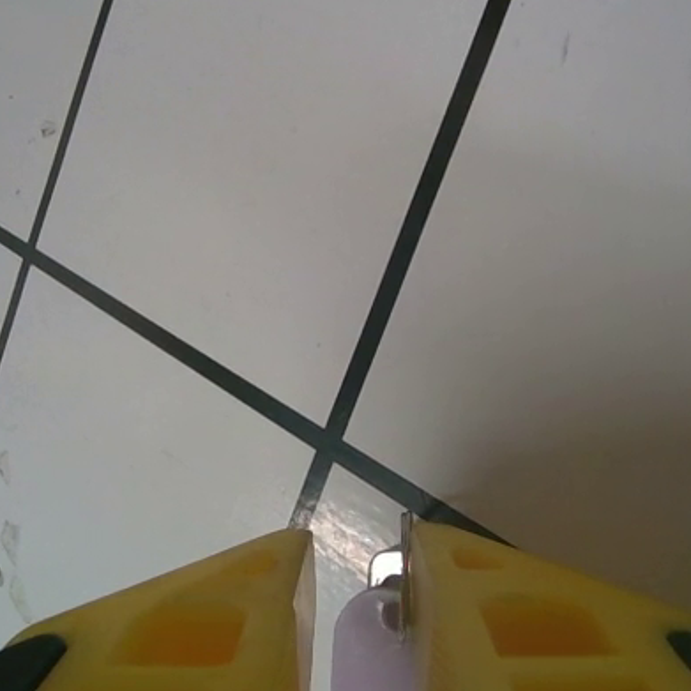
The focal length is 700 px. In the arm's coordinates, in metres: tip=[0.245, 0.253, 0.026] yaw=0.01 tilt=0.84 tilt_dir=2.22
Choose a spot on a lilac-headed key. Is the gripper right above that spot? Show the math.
Lilac-headed key: pixel (370, 654)
Where the gripper would land: (419, 546)
Offset right in the image: about -0.009 m
Offset up in the image: about -0.017 m
Image right, in the arm's axes = (cos(yaw), sin(yaw)) = (cos(0.01), sin(0.01)) = (1.000, 0.010)
Image up, in the arm's axes = (-sin(yaw), cos(yaw)) = (-0.010, 1.000)
Move = offset right * image right + offset up * image up = -0.009 * (1.000, 0.010) + (-0.017) * (-0.010, 1.000) = (-0.009, -0.017) m
New position = tip + move = (0.245, 0.253) + (-0.009, -0.017) = (0.236, 0.236) m
Distance to move = sqrt((-0.009)^2 + (-0.017)^2) = 0.019 m
Lined up (within 0.02 m)? 0.019 < 0.02, so yes
